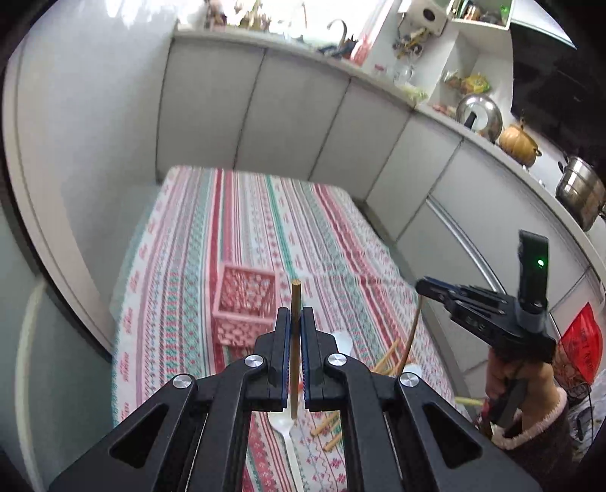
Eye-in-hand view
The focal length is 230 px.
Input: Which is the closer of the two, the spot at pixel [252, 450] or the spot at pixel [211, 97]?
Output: spot at pixel [252, 450]
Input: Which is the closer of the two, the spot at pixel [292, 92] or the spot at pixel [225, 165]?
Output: spot at pixel [292, 92]
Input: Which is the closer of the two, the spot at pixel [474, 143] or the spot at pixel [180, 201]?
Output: spot at pixel [180, 201]
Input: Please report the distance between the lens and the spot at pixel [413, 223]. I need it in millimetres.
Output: 1029
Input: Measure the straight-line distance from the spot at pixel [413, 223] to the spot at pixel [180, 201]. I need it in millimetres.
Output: 1004
